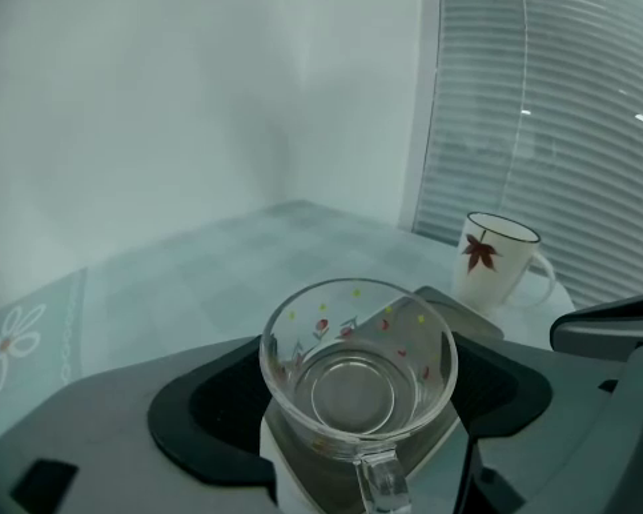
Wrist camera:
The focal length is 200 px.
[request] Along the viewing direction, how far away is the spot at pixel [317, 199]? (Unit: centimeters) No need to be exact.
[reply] Roughly 49 cm.
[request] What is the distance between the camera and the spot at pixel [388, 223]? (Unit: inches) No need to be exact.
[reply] 15 in.
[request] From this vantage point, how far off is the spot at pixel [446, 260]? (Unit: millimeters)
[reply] 264 mm.
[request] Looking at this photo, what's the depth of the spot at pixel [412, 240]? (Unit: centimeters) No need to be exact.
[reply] That's 32 cm.
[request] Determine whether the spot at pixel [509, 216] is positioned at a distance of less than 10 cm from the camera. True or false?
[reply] False
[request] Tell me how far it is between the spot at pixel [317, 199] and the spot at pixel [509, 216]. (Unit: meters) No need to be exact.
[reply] ~0.41 m
